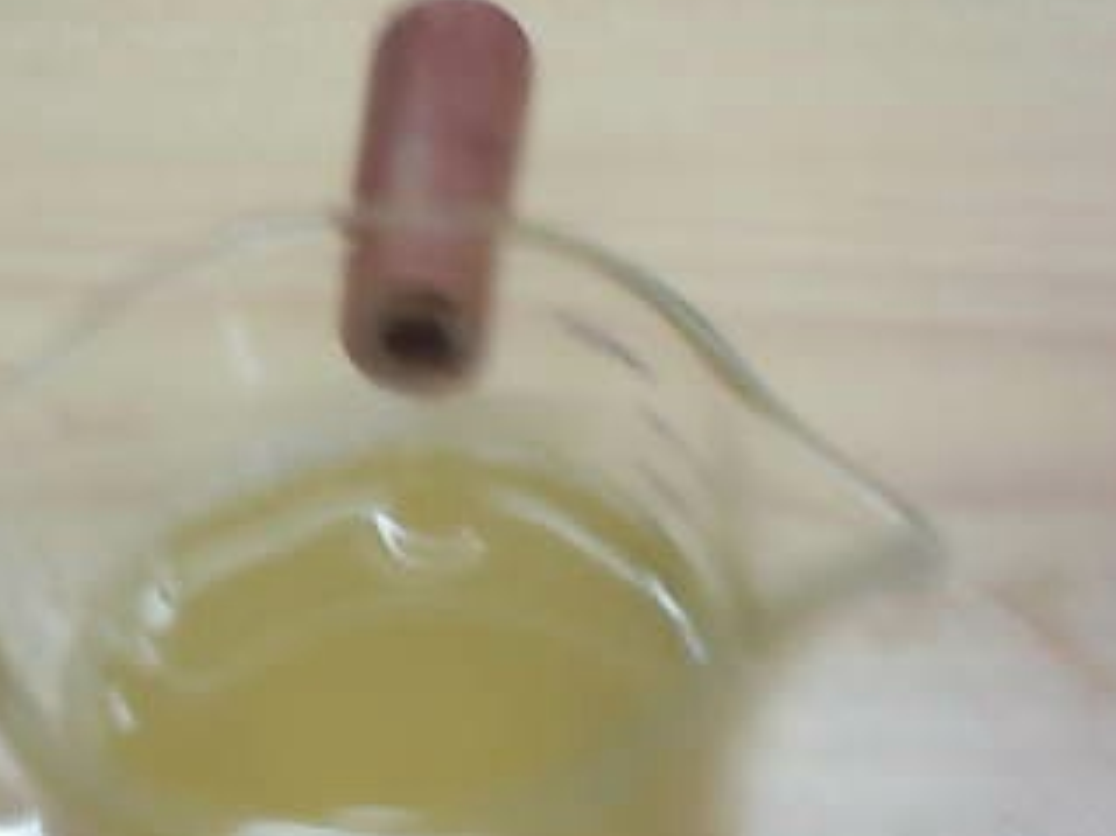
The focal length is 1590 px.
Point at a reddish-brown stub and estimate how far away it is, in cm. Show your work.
Position in the image: (453, 61)
Endpoints: (354, 177), (510, 203)
Size in pixels = √((510 - 354)² + (203 - 177)²) = 158 px
Actual size ≈ 1.5 cm
Depth = focal length · actual size / size in pixels = 1590 · 1.5 / 158 = 15.1 cm
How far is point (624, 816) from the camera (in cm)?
15.1
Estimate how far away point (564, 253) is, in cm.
20.9
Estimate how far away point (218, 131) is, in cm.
23.4
